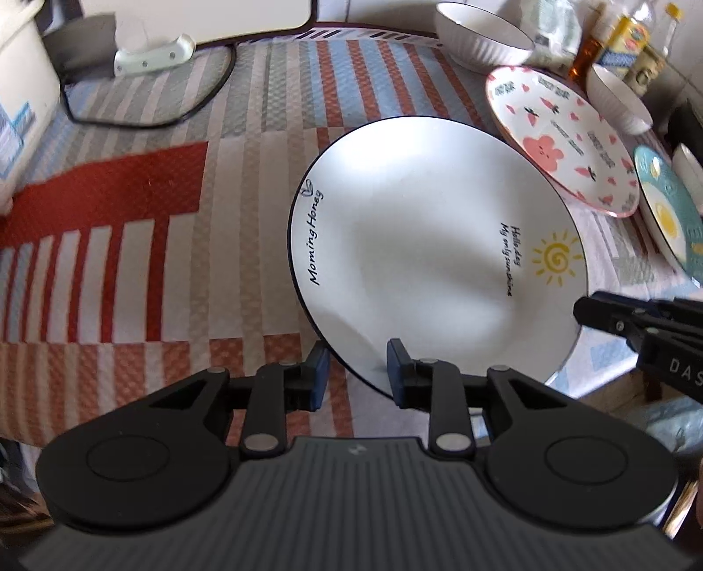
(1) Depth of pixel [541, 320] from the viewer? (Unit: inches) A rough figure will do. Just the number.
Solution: 7
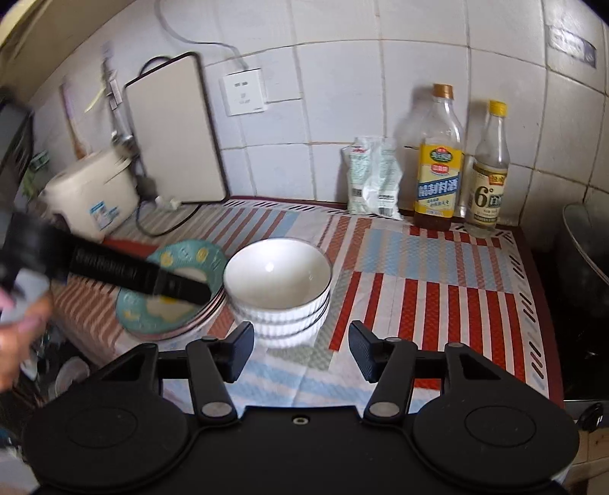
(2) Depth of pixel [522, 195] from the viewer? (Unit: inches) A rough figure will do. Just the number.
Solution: 16
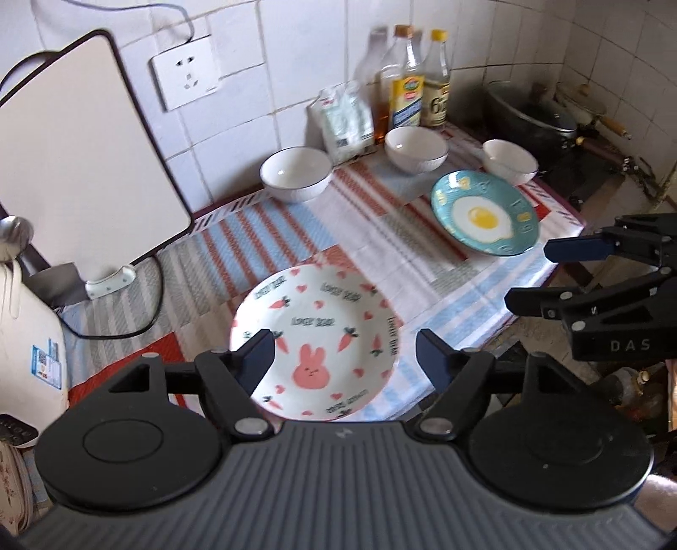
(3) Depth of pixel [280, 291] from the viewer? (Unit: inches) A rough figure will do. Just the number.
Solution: 16
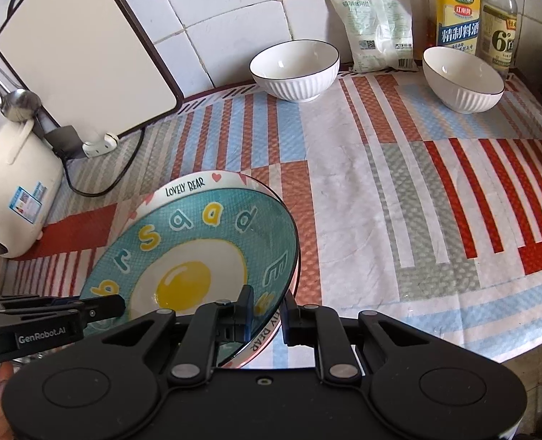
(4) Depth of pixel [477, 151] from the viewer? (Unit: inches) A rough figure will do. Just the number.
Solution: 9
